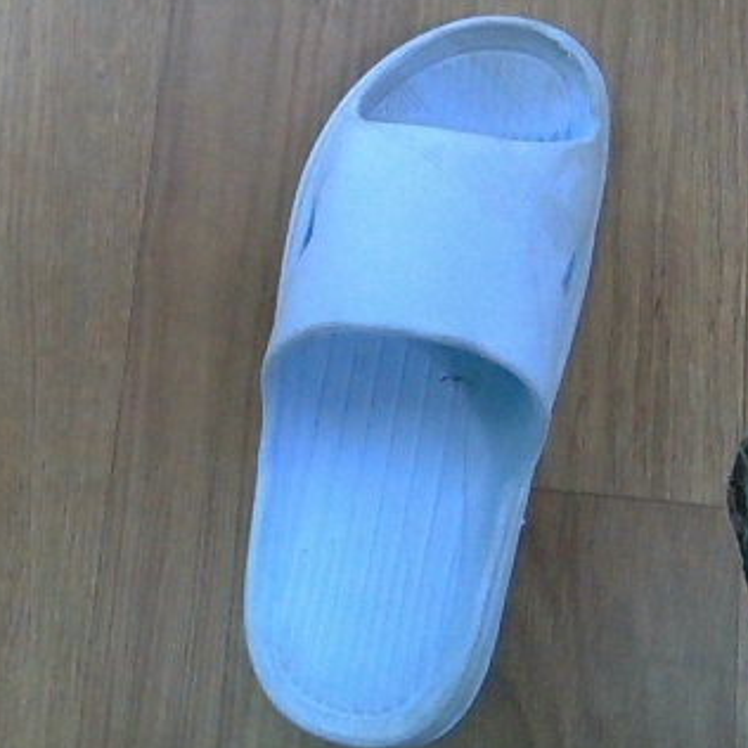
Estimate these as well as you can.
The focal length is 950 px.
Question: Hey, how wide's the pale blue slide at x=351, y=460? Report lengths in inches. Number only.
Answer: 3.4

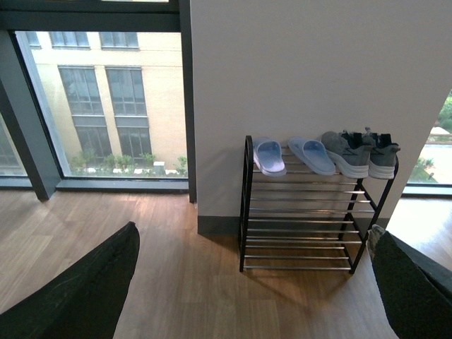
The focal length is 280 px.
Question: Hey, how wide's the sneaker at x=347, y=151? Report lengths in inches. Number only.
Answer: 4.8

